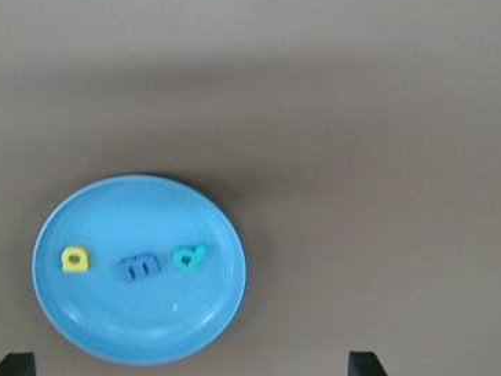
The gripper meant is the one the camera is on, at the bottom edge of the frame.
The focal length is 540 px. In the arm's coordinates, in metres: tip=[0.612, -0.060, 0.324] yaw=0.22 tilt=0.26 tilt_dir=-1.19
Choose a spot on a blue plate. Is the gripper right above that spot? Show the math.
Blue plate: pixel (157, 294)
Where the gripper would land: (198, 107)
Offset right in the image: about -0.047 m
Offset up in the image: about -0.183 m
Image right, in the arm's axes = (cos(yaw), sin(yaw)) = (cos(0.22), sin(0.22)) = (0.976, 0.218)
Image up, in the arm's axes = (-sin(yaw), cos(yaw)) = (-0.218, 0.976)
Move = offset right * image right + offset up * image up = -0.047 * (0.976, 0.218) + (-0.183) * (-0.218, 0.976) = (-0.006, -0.189) m
Goal = tip + move = (0.612, -0.060) + (-0.006, -0.189) = (0.606, -0.249) m
Length of the move = sqrt((-0.006)^2 + (-0.189)^2) = 0.189 m
Lined up (within 0.02 m)? 0.189 >= 0.02, so no
